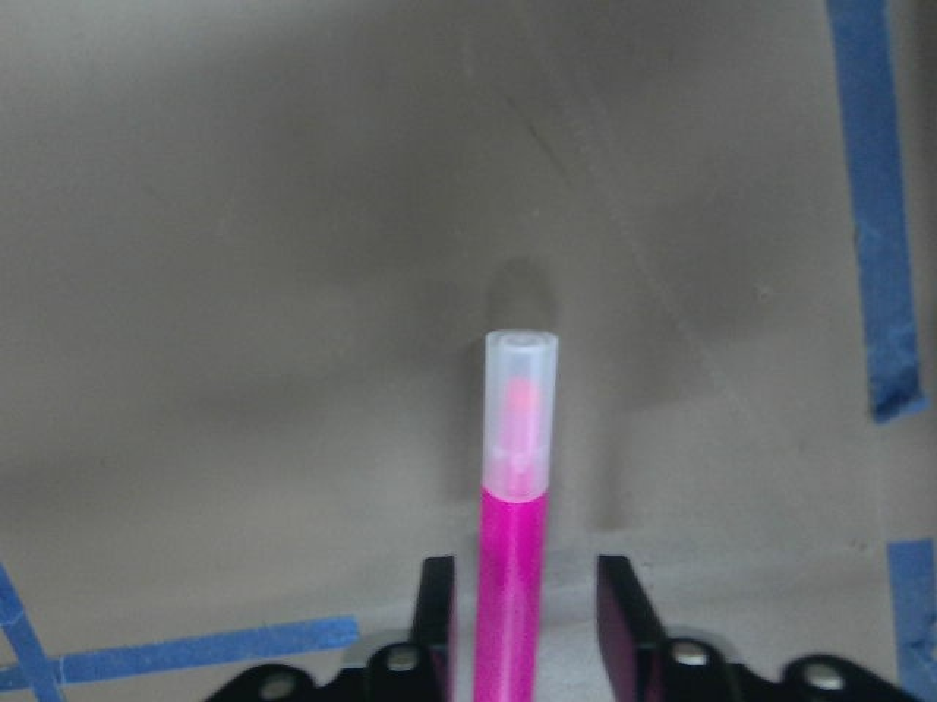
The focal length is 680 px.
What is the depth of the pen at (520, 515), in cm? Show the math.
Actual span ≈ 1.5 cm
Opposite edges: (480, 514), (544, 517)
Span in pixels = √((544 − 480)² + (517 − 514)²) = 64 px
Depth = focal length × actual span ÷ span in pixels = 680 × 1.5 ÷ 64 = 15.9 cm
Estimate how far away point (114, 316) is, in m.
0.165
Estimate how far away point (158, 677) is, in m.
0.197
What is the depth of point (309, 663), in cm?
12.7
